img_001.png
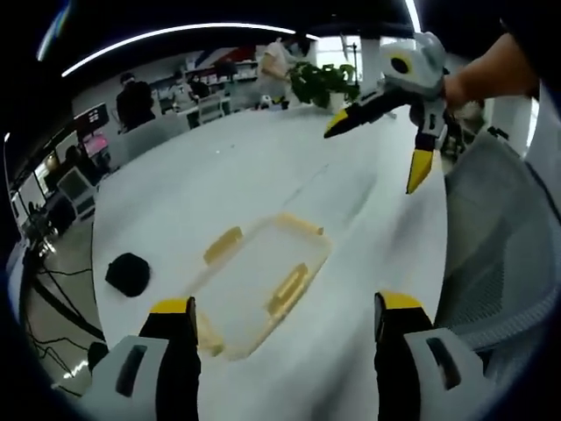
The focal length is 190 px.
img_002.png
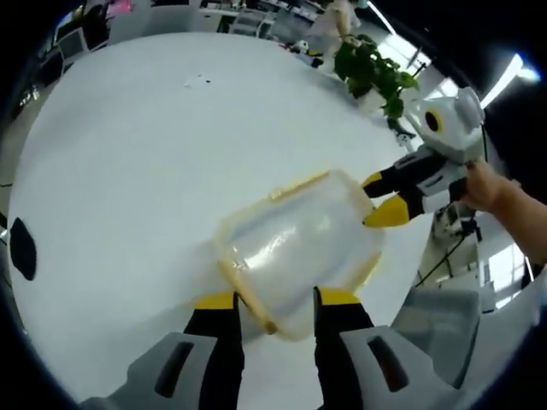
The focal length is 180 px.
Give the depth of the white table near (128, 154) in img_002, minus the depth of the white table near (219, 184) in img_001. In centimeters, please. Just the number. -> -20.5
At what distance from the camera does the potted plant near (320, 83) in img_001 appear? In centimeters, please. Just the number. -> 70.4
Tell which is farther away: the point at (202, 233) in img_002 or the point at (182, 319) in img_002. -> point at (202, 233) in img_002
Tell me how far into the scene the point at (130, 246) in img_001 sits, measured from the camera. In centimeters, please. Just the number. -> 25.4
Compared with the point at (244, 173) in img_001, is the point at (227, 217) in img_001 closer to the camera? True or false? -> True
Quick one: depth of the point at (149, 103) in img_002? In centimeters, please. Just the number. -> 21.8
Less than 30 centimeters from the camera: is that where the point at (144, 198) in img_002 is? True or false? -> True
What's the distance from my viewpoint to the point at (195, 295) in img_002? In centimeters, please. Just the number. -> 14.8
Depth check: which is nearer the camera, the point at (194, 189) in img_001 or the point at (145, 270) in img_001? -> point at (145, 270) in img_001
